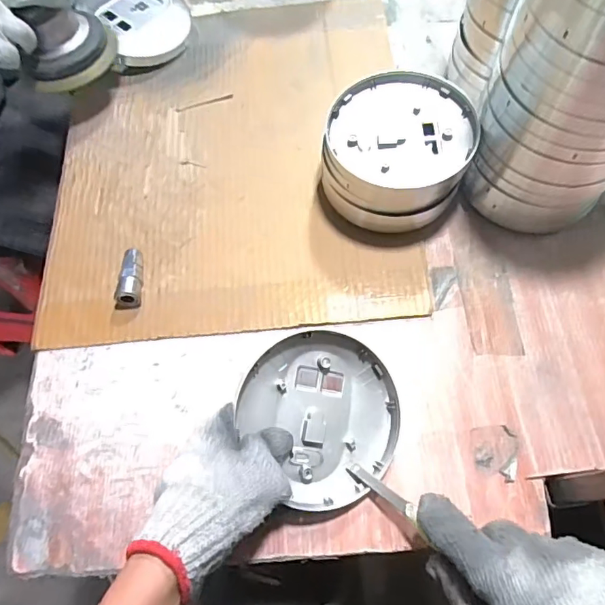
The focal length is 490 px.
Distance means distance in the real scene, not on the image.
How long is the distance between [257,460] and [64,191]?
368 mm

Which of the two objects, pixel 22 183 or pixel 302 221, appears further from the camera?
pixel 22 183

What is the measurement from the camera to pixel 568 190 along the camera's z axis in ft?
1.446

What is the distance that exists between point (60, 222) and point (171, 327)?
0.172 m

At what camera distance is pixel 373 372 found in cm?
41.8

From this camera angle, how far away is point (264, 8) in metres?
0.627

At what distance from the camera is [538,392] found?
0.425m

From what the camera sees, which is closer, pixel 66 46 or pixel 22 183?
pixel 66 46

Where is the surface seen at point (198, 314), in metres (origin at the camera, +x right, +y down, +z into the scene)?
(-0.098, 0.011, 0.464)

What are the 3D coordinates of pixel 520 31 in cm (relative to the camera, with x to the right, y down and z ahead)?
(15.6, -19.4, 35.4)

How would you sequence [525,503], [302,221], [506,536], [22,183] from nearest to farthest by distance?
[506,536]
[525,503]
[302,221]
[22,183]

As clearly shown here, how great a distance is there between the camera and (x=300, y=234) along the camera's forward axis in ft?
1.624

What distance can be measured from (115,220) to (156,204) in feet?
0.146

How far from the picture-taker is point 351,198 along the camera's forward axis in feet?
1.492

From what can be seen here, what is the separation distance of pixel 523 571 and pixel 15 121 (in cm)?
74.5

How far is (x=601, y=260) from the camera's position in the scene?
47.1 centimetres

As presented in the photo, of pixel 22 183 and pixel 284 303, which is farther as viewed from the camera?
pixel 22 183

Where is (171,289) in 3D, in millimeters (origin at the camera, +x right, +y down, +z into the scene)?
(-126, -13, 476)

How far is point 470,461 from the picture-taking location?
0.407 meters

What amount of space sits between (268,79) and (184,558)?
50.0 centimetres

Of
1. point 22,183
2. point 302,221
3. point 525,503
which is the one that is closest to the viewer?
point 525,503

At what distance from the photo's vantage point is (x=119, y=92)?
0.582 metres

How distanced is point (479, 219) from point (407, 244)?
0.078 m
